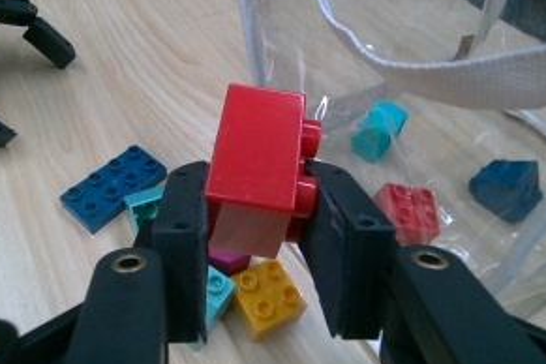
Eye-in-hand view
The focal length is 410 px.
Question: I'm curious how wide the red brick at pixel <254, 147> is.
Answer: around 0.024m

